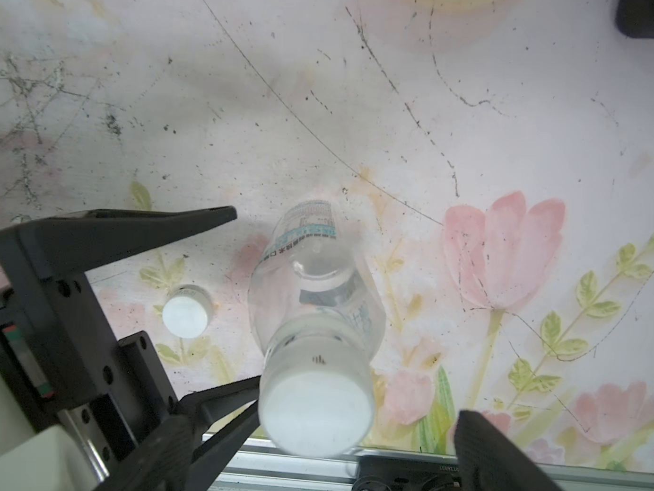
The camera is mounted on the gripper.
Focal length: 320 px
Prompt: If the image gets a direction arrow showing which way the gripper must move to reach the white bottle cap seen at (187,310), does it point right or left?
Response: left

Prompt: If this photo is mirrored horizontally, which side of the white bottle cap seen at (187,310) will the shorter bottle seen at (331,383) be on, right or left?
Response: left

